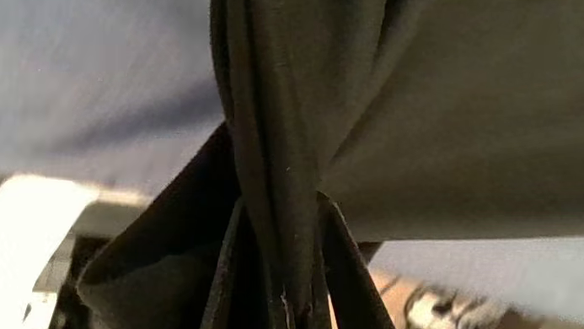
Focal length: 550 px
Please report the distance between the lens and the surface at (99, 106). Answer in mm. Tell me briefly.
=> Measured from the camera, the surface at (99, 106) is 209 mm away.
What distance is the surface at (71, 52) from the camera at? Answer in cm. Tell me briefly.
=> The z-distance from the camera to the surface at (71, 52) is 19.2 cm.
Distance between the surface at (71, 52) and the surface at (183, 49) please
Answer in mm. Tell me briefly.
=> The real-world distance between the surface at (71, 52) and the surface at (183, 49) is approximately 40 mm.
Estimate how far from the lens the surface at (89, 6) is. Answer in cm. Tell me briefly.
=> In this image, the depth of the surface at (89, 6) is roughly 18.6 cm.
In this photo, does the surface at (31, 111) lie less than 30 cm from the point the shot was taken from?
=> yes
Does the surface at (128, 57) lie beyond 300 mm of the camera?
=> no
